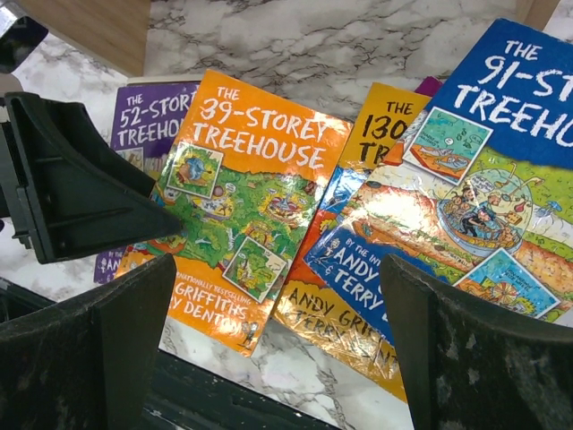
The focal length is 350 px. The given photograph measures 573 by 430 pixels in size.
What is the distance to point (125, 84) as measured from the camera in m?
0.412

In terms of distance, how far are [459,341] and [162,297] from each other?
105mm

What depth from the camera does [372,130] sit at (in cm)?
26.0

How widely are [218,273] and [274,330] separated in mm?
86

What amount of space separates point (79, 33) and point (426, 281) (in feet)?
1.246

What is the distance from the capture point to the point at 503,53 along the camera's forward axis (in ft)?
0.682

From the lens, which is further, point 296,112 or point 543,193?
point 296,112

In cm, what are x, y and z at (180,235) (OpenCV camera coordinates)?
(-8.8, 1.4, 28.3)

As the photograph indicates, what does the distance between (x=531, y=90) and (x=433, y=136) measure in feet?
0.187

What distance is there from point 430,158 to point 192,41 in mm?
297

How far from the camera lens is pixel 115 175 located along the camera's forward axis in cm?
28.8

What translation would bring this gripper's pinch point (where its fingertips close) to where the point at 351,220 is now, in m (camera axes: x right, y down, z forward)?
(0.047, -0.017, 0.085)

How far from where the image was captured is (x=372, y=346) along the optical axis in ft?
0.797

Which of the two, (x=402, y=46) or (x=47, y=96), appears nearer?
(x=402, y=46)

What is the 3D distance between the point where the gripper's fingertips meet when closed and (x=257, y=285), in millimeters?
127

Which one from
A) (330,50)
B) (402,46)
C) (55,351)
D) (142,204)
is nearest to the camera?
(55,351)

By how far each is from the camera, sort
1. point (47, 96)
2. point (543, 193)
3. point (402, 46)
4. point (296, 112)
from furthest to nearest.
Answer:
point (47, 96) > point (402, 46) > point (296, 112) > point (543, 193)

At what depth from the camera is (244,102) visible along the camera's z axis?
280 millimetres

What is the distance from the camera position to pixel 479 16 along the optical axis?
28.1cm

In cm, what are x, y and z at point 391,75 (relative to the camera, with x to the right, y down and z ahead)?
(8.9, -12.3, 30.2)

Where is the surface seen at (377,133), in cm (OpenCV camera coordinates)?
(6.5, -6.2, 25.8)

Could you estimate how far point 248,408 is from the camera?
0.327 metres

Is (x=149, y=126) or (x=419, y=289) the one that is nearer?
(x=419, y=289)

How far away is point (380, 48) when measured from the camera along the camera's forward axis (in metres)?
0.307

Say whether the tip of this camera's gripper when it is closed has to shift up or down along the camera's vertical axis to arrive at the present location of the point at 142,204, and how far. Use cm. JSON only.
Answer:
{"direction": "up", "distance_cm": 2.8}

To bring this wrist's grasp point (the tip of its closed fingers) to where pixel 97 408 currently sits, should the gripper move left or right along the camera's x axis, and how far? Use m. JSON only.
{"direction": "left", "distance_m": 0.044}

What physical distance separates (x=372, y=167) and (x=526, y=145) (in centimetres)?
9.5
